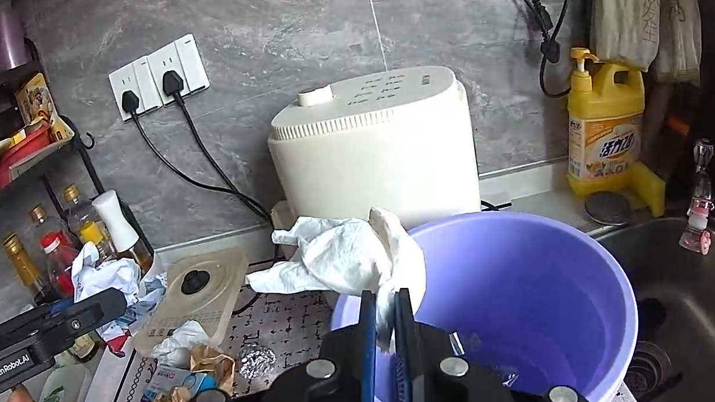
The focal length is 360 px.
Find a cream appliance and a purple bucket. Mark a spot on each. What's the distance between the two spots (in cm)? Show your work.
Cream appliance: pixel (388, 140), depth ~ 28.9 cm
Purple bucket: pixel (537, 302), depth ~ 28.2 cm
Offset across the image ~ 18.9 cm
Depth offset = 28.9 - 28.2 = 0.7 cm
Distance = sqrt(offset across the image**2 + depth offset**2) = sqrt(18.9**2 + 0.7**2) = 18.9 cm
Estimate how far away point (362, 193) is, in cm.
31.5
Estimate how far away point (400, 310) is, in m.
0.109
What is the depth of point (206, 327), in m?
0.428
